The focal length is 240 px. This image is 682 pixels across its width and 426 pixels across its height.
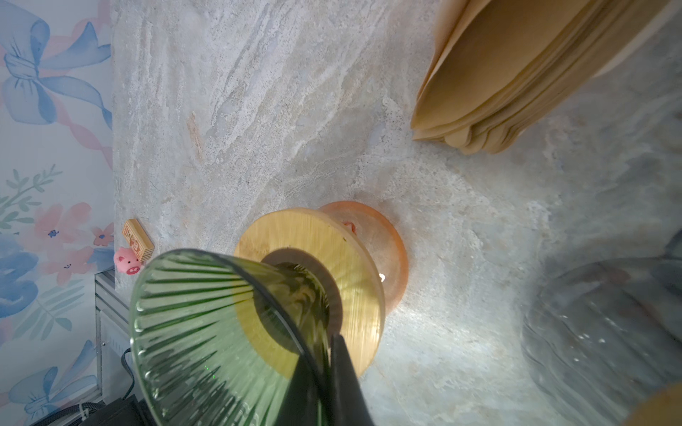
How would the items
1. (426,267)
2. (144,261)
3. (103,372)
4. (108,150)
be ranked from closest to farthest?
(426,267), (144,261), (108,150), (103,372)

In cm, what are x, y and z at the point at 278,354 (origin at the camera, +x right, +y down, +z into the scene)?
(-2.6, 7.9, 14.2)

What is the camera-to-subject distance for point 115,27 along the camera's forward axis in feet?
1.144

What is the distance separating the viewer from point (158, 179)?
1.145 feet

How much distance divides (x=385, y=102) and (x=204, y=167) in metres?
0.230

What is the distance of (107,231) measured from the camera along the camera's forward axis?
1.592 ft

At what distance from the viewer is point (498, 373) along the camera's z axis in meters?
0.186

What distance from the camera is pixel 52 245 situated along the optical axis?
0.415 m

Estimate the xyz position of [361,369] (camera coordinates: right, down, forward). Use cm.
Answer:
(2.0, 7.6, 12.4)

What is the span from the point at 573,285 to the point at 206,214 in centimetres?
34.6

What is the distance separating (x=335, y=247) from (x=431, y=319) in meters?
0.137

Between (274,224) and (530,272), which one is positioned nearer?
(274,224)

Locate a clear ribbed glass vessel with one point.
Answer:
(609,331)

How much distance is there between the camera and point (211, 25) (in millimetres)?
268

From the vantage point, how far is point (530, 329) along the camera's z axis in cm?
15.4

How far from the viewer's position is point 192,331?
4.74 inches

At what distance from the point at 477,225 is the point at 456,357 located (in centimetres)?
10.6

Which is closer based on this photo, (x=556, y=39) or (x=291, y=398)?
(x=291, y=398)

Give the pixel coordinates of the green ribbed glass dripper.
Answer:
(206, 313)
